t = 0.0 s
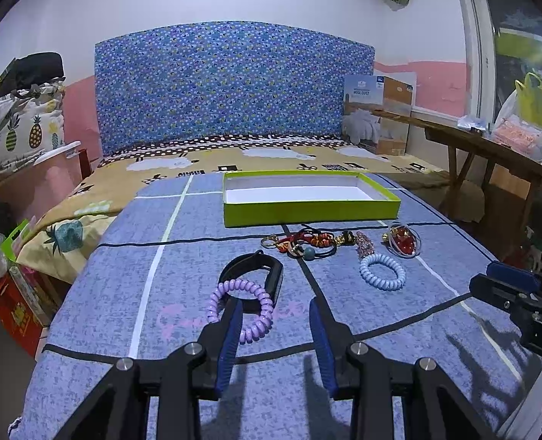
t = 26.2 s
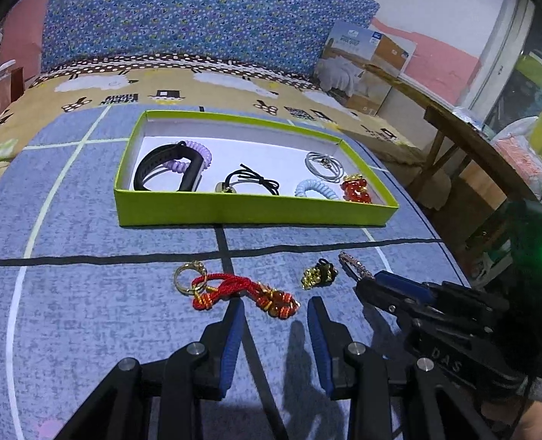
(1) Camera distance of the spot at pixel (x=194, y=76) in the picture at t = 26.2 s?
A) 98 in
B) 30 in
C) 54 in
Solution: B
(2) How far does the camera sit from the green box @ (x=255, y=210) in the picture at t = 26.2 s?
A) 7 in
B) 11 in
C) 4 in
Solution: A
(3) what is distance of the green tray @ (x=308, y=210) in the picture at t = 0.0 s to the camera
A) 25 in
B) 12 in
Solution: B
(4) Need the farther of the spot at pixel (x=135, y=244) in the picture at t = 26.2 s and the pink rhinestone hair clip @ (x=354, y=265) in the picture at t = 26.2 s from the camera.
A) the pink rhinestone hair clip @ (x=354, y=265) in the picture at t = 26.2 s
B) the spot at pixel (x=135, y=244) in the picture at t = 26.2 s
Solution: A
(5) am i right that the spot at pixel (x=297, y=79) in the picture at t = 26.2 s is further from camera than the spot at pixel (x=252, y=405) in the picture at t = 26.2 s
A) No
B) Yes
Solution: B
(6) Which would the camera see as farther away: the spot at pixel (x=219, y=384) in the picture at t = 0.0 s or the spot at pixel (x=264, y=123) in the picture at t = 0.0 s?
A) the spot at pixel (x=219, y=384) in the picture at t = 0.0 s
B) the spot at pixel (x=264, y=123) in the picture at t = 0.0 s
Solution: B
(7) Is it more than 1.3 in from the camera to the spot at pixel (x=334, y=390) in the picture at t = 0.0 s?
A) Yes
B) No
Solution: A
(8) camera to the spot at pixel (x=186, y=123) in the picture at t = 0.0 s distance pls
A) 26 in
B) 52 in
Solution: B
